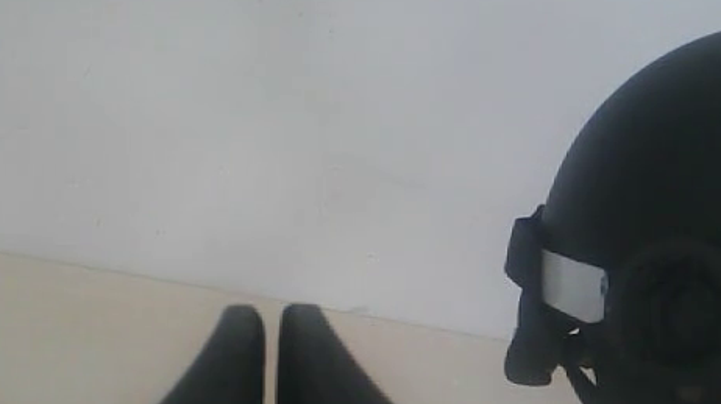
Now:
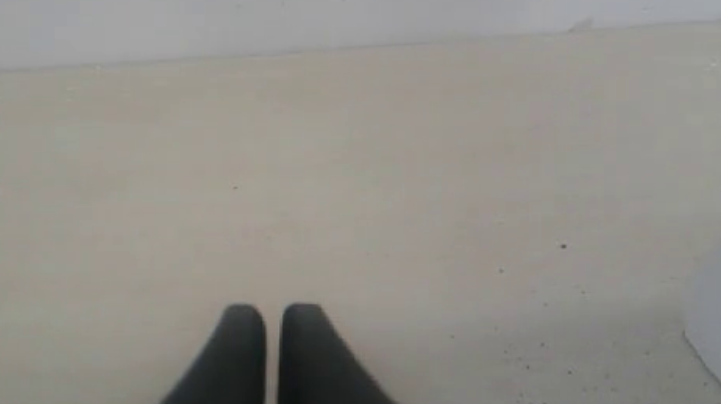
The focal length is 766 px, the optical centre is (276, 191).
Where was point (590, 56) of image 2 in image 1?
[364, 351]
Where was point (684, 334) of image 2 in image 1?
out of view
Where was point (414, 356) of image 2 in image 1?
out of view
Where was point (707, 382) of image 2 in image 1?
out of view
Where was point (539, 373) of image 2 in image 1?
out of view
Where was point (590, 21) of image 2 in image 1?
[371, 314]
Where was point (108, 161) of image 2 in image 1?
out of view
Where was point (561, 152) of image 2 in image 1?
out of view
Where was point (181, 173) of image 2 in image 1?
out of view
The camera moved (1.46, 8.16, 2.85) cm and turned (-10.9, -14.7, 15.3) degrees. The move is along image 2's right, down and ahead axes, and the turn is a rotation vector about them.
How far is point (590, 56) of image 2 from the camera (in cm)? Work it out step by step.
Match in image 1: (364, 351)
Lens distortion: small
With the camera's turn undone = (364, 351) rotated by (10.9, 14.7, -15.3) degrees = (591, 152)
Disparity in y = 152 − 56 = 96 px
Pixels from centre = 152 − 191 = -39 px
Depth = (focal length × move down − pixels from centre × move ahead) / disparity = (766 × 8.16 − (-39) × 2.85) / 96 = (6250.56 − (-111.15)) / 96 = 6361.71 / 96 = 66.3 cm
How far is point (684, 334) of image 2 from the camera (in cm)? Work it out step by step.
Match in image 1: out of view, so can't triangulate
Depth by eye ≈ 38.0 cm
